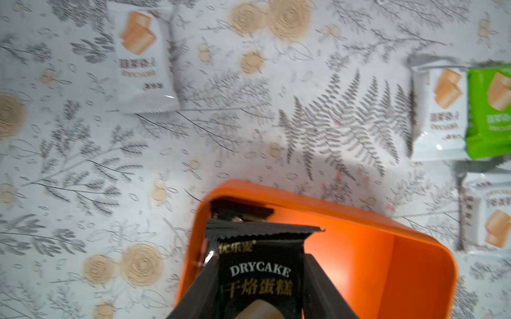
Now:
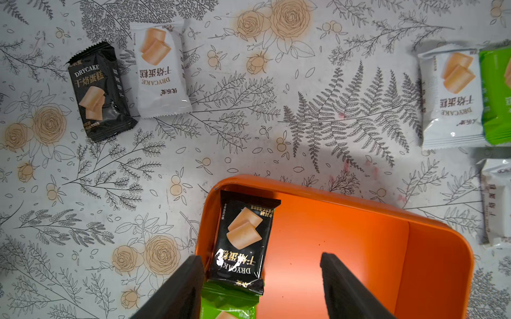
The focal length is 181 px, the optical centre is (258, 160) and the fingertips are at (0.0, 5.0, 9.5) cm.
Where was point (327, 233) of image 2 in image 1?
[318, 242]
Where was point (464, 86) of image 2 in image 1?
[452, 102]
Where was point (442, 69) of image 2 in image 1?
[434, 84]
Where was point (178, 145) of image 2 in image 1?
[162, 146]
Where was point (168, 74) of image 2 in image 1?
[153, 66]
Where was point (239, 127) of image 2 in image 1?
[231, 130]
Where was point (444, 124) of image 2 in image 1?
[433, 137]
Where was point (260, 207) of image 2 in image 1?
[252, 216]
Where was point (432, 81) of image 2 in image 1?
[424, 95]
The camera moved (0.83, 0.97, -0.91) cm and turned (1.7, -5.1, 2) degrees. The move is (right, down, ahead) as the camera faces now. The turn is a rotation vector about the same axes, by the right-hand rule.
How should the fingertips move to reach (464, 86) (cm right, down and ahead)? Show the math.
In image 1: (452, 102)
Lens distortion: small
With the camera's turn undone = (452, 102) rotated by (-1.7, 5.1, -2) degrees = (486, 94)
Shift in x = 486 - 464 = 22 px
Pixels from centre = 486 - 258 = 228 px
Depth = (focal length × move right - pixels from centre × move ahead) / shift = (181 × 0.83 - 228 × (-0.91)) / 22 = (150.23 - (-207.48)) / 22 = 357.71 / 22 = 16.3 cm
Right of the camera ≈ 18.6 cm
Down from the camera ≈ -6.2 cm
From the fingertips = (right, down, depth) - fingertips = (18.6, -6.2, 16.3) - (0.0, 5.0, 9.5) = (18.6, -11.2, 6.8) cm
Between the fingers? no
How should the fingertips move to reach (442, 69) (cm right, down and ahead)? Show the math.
In image 1: (434, 84)
Lens distortion: small
With the camera's turn undone = (434, 84) rotated by (-1.7, 5.1, -2) degrees = (463, 76)
Shift in x = 463 - 442 = 21 px
Pixels from centre = 463 - 258 = 205 px
Depth = (focal length × move right - pixels from centre × move ahead) / shift = (181 × 0.83 - 205 × (-0.91)) / 21 = (150.23 - (-186.55)) / 21 = 336.78 / 21 = 16.0 cm
Right of the camera ≈ 16.3 cm
Down from the camera ≈ -7.6 cm
From the fingertips = (right, down, depth) - fingertips = (16.3, -7.6, 16.0) - (0.0, 5.0, 9.5) = (16.3, -12.6, 6.5) cm
Between the fingers? no
